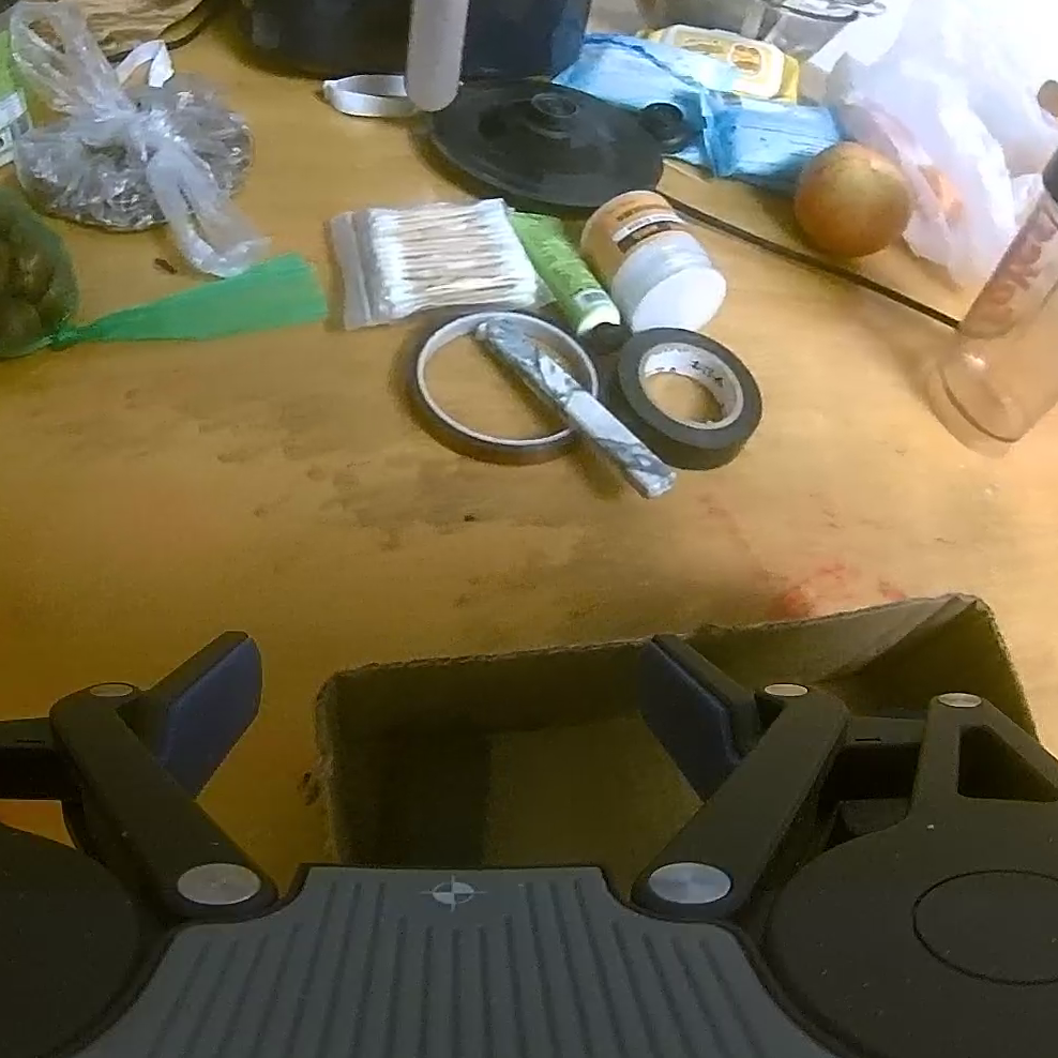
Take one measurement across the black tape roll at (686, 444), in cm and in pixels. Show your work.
True span: about 6.7 cm
Edge pixels: (630, 339), (741, 450)
Span in the image = sqrt((741 - 630)^2 + (450 - 339)^2) = 157 px
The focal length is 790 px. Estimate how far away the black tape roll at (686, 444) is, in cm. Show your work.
Depth = focal length * true span / span in the image = 790 * 6.7 / 157 = 33.7 cm
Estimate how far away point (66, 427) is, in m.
0.28
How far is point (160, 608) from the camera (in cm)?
24.8
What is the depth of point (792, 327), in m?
0.38
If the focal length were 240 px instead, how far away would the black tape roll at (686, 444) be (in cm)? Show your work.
Depth = focal length * true span / span in the image = 240 * 6.7 / 157 = 10.2 cm
